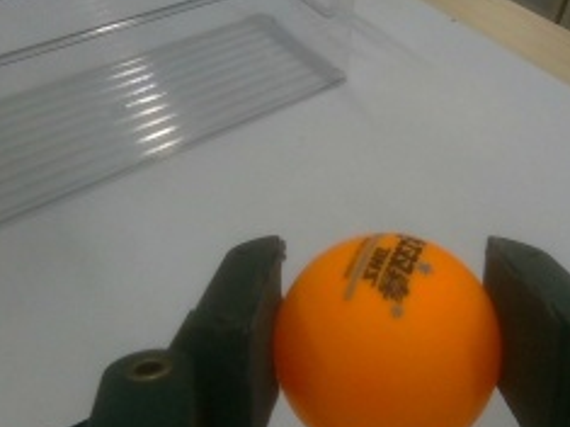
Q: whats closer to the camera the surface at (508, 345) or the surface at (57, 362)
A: the surface at (508, 345)
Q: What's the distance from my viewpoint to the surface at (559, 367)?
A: 6.5 centimeters
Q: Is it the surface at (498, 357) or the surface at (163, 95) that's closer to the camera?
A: the surface at (498, 357)
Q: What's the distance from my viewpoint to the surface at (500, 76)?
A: 32.2 centimeters
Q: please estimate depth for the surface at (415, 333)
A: 6.8 centimeters
